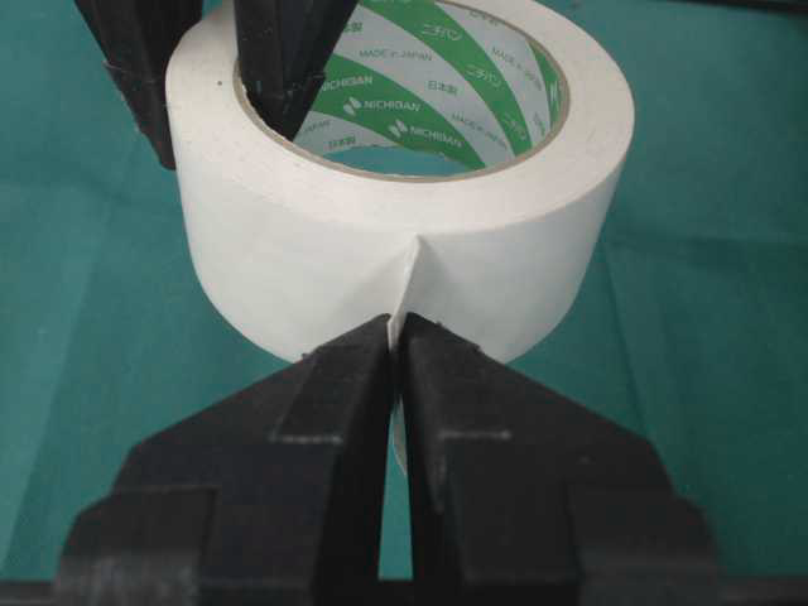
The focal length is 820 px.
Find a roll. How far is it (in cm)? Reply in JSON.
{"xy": [309, 245], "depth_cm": 13.4}
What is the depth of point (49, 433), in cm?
31.4
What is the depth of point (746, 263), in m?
0.418
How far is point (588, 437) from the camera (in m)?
0.089
